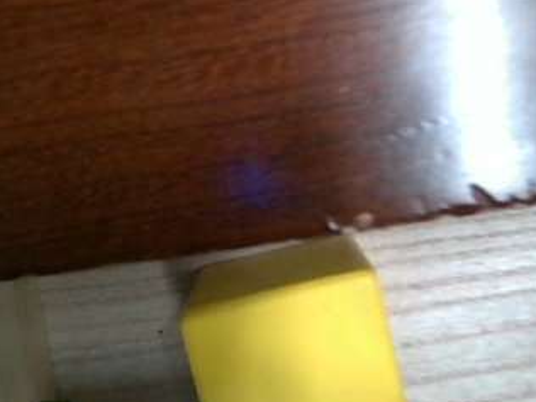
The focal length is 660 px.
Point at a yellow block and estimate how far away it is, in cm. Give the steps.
Position in the image: (287, 338)
Opposite edges: (198, 388), (390, 340)
Apparent span = √((390 - 198)² + (388 - 340)²) = 198 px
True span ≈ 4.9 cm
Distance = focal length · true span / apparent span = 660 · 4.9 / 198 = 16.3 cm
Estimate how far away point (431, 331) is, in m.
0.213
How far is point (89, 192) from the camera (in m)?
0.116
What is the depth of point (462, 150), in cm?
11.9
